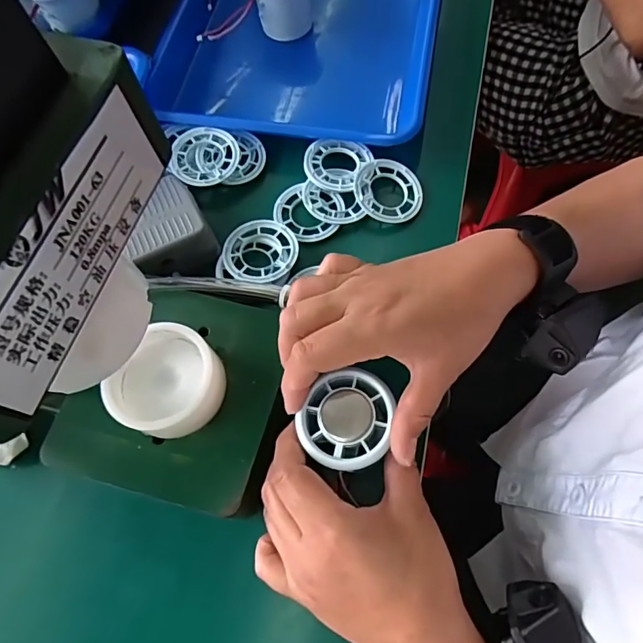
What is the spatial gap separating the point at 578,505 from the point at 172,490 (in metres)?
0.23

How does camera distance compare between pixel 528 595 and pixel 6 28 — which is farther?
pixel 528 595

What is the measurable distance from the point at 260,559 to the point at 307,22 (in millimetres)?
478

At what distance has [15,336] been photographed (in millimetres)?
105

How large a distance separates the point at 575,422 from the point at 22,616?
34.8 centimetres

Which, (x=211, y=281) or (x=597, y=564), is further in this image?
(x=211, y=281)

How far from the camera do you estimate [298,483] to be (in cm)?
24.1

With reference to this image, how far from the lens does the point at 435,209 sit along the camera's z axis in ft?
1.23

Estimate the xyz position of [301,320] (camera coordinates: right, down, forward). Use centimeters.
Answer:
(-1.0, -0.1, 25.2)

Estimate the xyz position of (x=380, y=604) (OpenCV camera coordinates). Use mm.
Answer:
(28, 132, 221)

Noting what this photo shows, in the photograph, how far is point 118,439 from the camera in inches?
11.00

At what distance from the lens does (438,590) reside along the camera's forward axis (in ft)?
0.75

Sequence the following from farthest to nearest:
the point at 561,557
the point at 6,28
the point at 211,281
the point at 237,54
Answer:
the point at 237,54, the point at 211,281, the point at 561,557, the point at 6,28

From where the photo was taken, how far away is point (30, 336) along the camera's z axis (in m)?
0.11

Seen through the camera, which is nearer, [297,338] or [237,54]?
[297,338]

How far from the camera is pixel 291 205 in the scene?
0.39 m

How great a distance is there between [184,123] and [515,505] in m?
0.39

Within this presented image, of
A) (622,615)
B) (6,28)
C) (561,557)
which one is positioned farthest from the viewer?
(561,557)

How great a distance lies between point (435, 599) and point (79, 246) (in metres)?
0.22

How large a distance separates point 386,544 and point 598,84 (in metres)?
0.72

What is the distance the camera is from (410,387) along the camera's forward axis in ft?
0.82

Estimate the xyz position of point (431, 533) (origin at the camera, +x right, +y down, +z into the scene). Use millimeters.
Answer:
(58, 111, 245)

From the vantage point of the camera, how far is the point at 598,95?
0.66 metres
